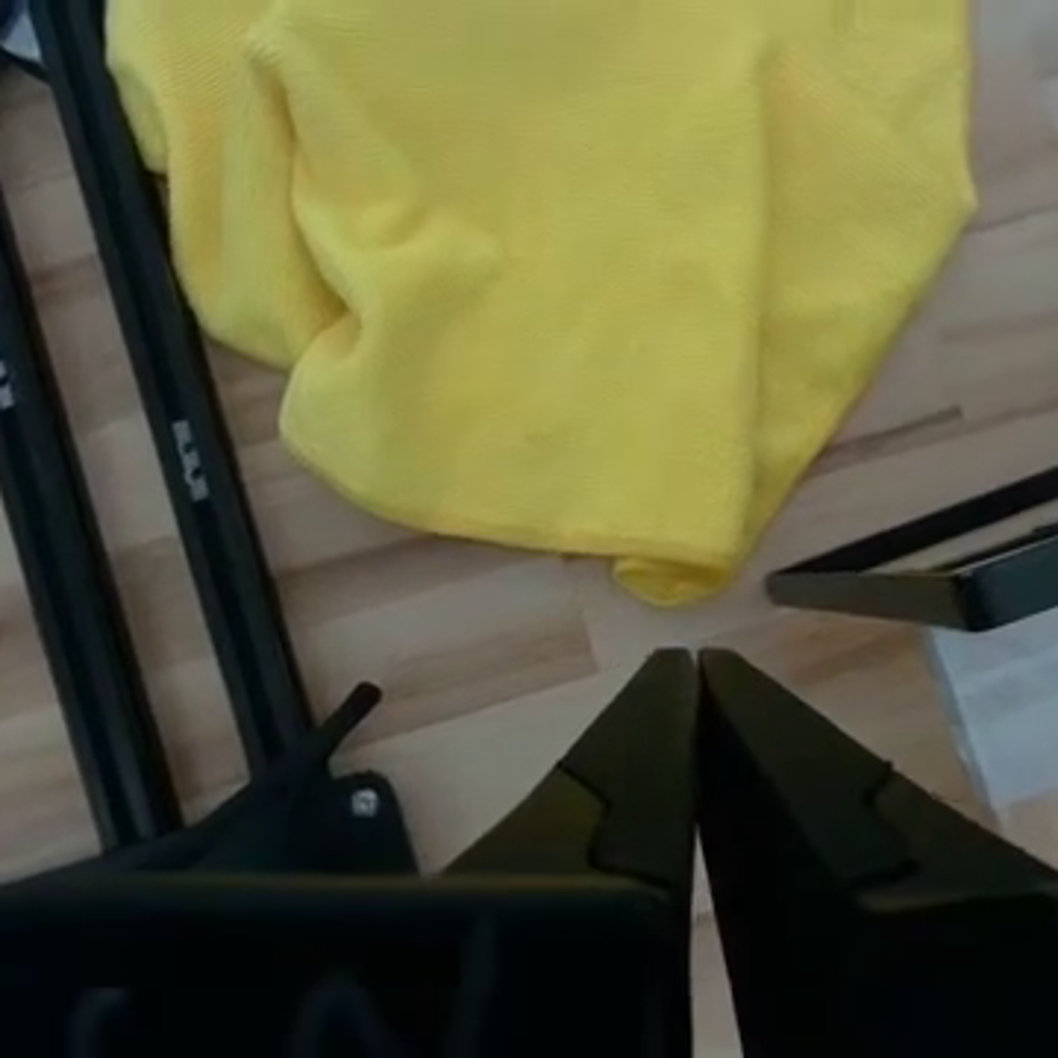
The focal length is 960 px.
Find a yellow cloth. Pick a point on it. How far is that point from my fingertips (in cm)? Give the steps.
Where the fingertips would meet: at (697, 705), depth: about 11.0 cm
Yellow cloth: at (574, 265), depth: about 34.1 cm
Ahead = object depth - fingertip depth = 34.1 - 11.0 = 23.1 cm
Right of the fingertips: about -2.3 cm
Down from the fingertips: about -11.7 cm
Total distance = sqrt(ahead^2 + right^2 + down^2) = sqrt(23.1^2 + (-2.3)^2 + (-11.7)^2) = 26.0 cm
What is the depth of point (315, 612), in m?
0.344
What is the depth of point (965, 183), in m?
0.344
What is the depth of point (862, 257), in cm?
33.7
